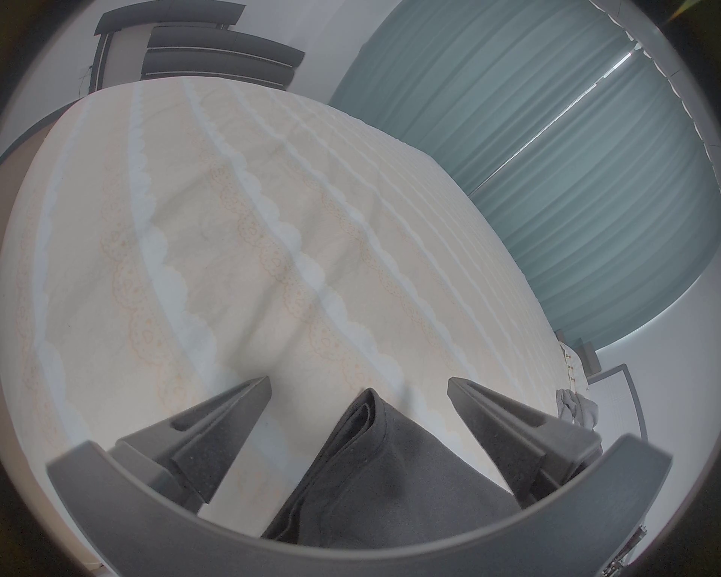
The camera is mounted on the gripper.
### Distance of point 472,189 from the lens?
About 118.1 centimeters from the camera.

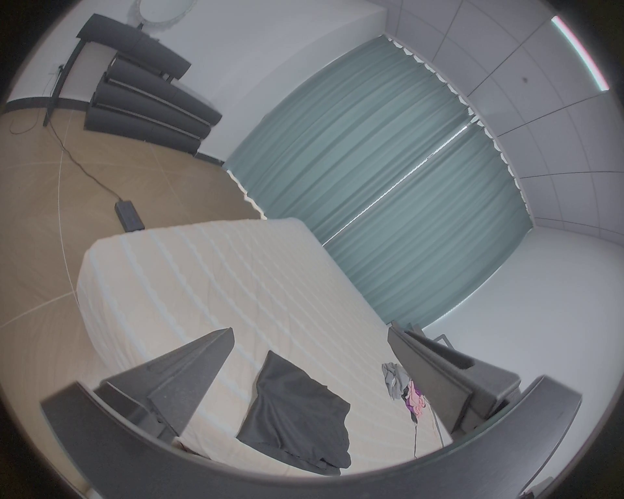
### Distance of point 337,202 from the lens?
About 175.8 centimeters from the camera.

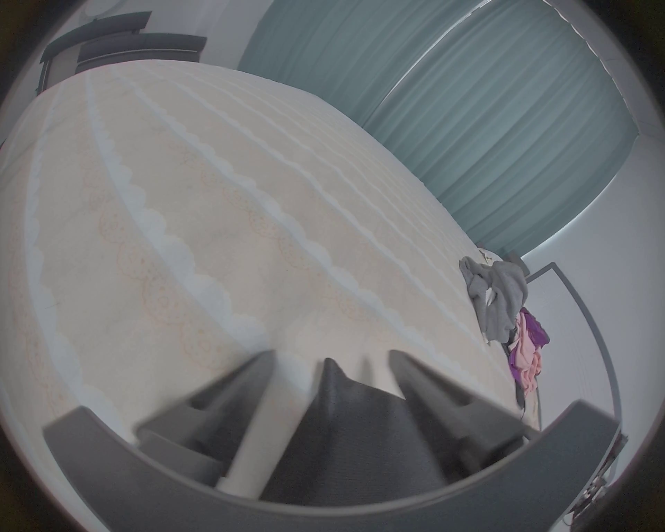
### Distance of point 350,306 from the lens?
About 12.4 centimeters from the camera.

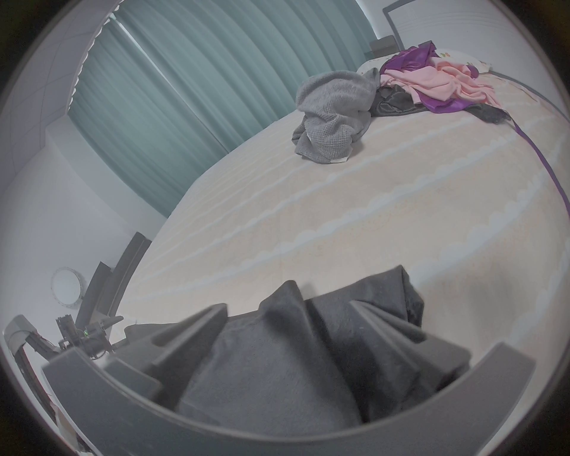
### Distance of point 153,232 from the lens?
About 188.8 centimeters from the camera.

